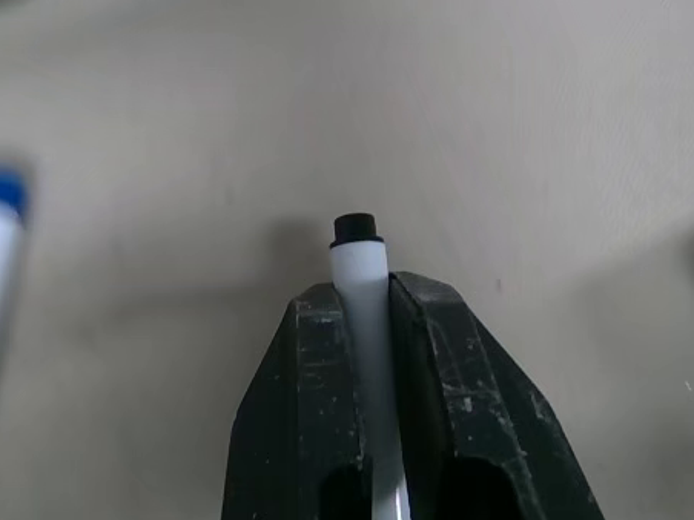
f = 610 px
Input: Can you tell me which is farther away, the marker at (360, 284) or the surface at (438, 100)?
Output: the surface at (438, 100)
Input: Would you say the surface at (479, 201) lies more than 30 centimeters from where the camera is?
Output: no
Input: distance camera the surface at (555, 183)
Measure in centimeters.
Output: 13.3 centimeters
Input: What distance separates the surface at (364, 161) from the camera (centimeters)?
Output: 13.4 centimeters
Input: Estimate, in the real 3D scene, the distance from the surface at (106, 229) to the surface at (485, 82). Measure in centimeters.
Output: 9.1 centimeters
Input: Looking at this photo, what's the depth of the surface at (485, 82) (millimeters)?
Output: 139 millimeters
